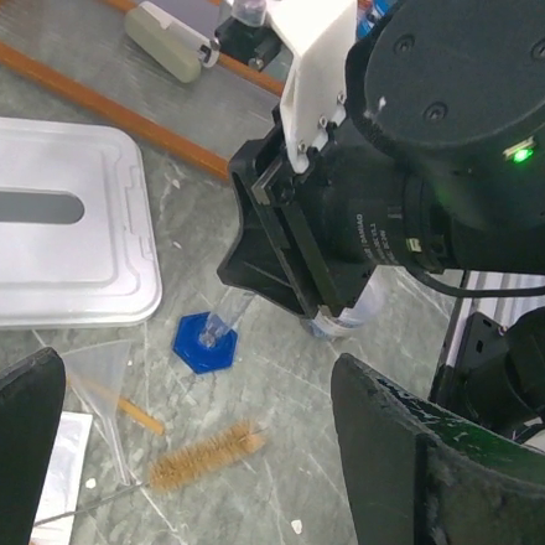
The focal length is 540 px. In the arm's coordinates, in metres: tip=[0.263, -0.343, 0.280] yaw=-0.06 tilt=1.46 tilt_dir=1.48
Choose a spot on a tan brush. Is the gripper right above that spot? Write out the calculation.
Tan brush: at (204, 455)
Going straight down, the gripper lands at: (96, 527)
Gap right in the image ≈ 0.075 m
Gap up in the image ≈ 0.057 m
Image right, in the arm's axes = (cos(yaw), sin(yaw)) = (cos(-0.06), sin(-0.06)) = (0.998, -0.060)
Image up, in the arm's axes = (-sin(yaw), cos(yaw)) = (0.060, 0.998)
Move = gap right × image right + gap up × image up = 0.075 × (0.998, -0.060) + 0.057 × (0.060, 0.998) = (0.078, 0.052) m
Target = tip + move = (0.263, -0.343) + (0.078, 0.052) = (0.341, -0.291) m
Length of the move = √(0.078² + 0.052²) = 0.094 m
Lined up (within 0.02 m)? 0.094 ≥ 0.02, so no
